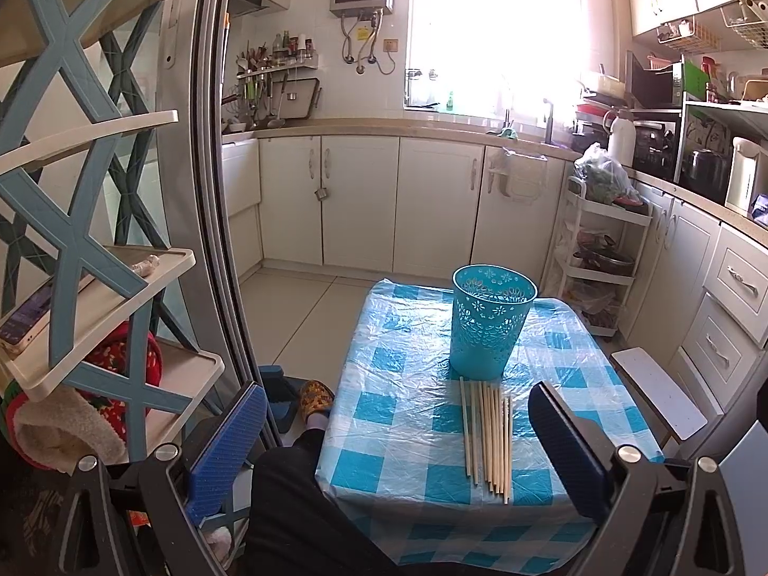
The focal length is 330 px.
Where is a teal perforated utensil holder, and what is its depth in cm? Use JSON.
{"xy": [498, 312], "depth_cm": 44.0}
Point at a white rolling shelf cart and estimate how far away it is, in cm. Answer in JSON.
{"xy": [575, 205], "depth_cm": 111.9}
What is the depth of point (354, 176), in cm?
142.7
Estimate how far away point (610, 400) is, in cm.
45.0
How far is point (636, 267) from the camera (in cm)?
111.4
